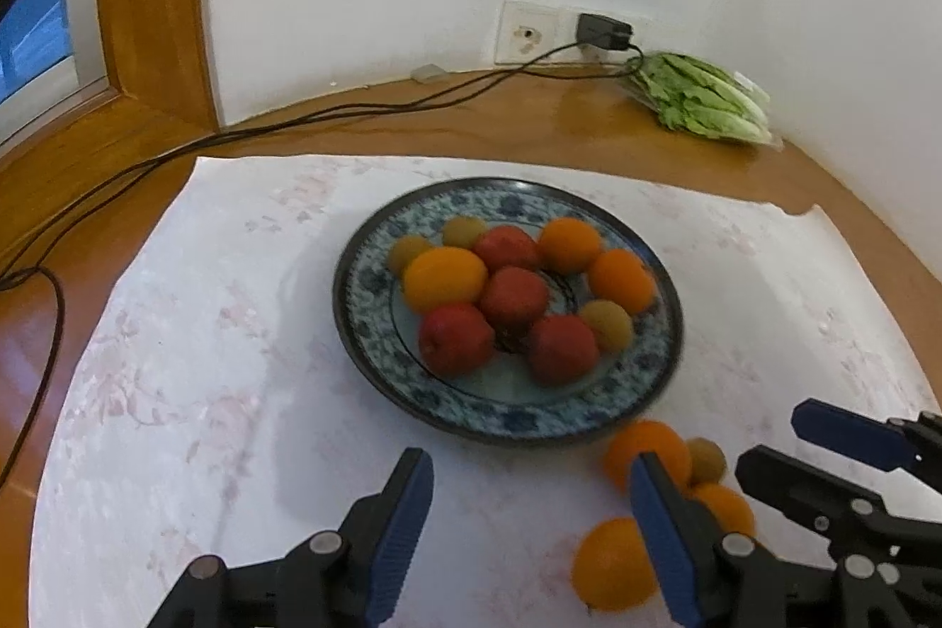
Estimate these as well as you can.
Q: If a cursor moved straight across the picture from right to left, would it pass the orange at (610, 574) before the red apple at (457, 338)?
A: Yes.
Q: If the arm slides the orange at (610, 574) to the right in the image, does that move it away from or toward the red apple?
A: Away from.
